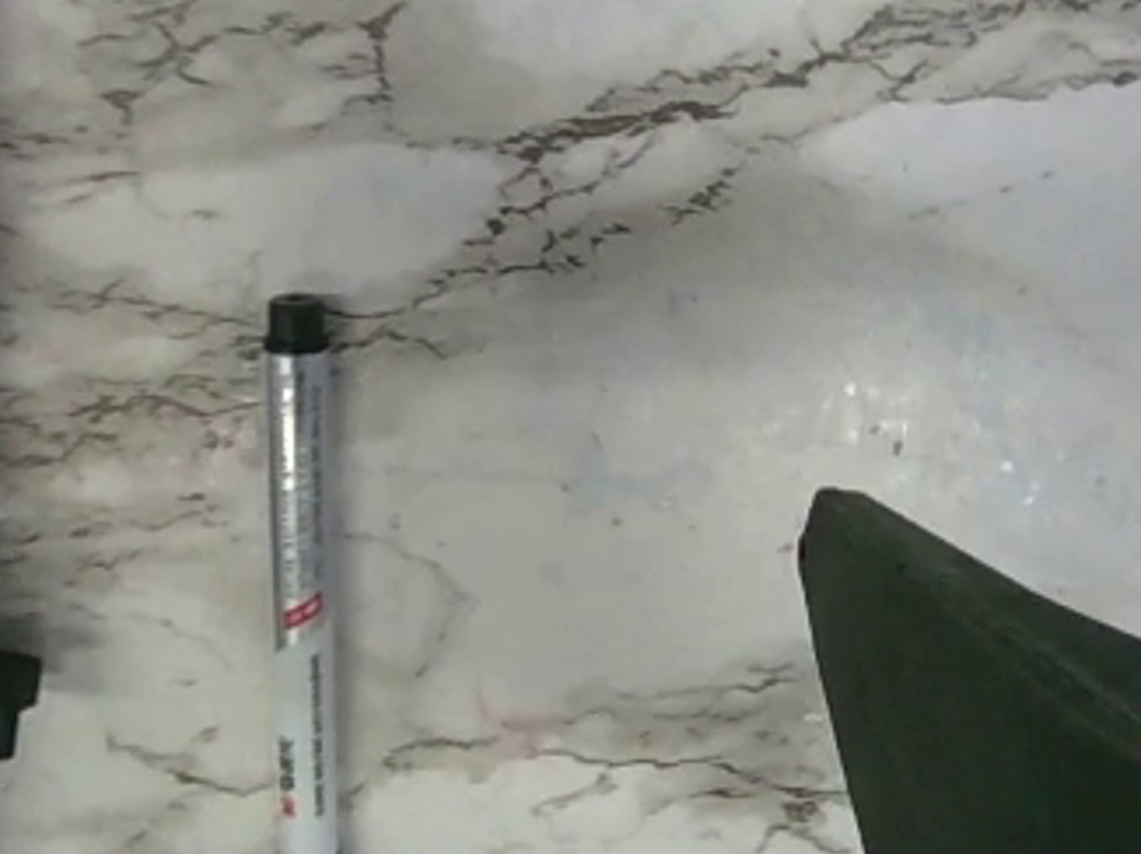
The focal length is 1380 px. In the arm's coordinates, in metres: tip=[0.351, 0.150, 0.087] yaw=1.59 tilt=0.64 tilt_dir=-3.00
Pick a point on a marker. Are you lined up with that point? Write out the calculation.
Marker: pixel (295, 348)
Where the gripper would land if lowered vertically: (454, 364)
Gap right in the image ≈ -0.024 m
Gap up in the image ≈ 0.004 m
Image right, in the arm's axes = (cos(yaw), sin(yaw)) = (cos(1.59), sin(1.59)) = (-0.019, 1.000)
Image up, in the arm's axes = (-sin(yaw), cos(yaw)) = (-1.000, -0.019)
Move = gap right × image right + gap up × image up = -0.024 × (-0.019, 1.000) + 0.004 × (-1.000, -0.019) = (-0.004, -0.024) m
New position = tip + move = (0.351, 0.150) + (-0.004, -0.024) = (0.347, 0.126) m
Distance to move = √((-0.004)² + (-0.024)²) = 0.024 m
Lined up (within 0.02 m)? 0.024 ≥ 0.02, so no
